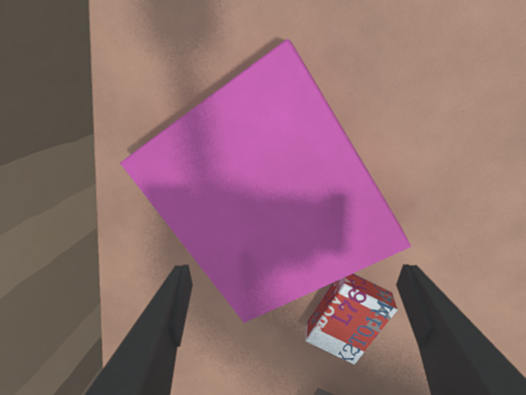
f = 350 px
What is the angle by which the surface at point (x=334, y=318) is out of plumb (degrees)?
90
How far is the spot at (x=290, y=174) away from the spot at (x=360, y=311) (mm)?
99
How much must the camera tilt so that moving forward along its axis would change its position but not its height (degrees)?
67
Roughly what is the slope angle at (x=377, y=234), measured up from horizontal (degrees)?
0
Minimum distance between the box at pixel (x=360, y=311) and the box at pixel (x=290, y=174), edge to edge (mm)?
8
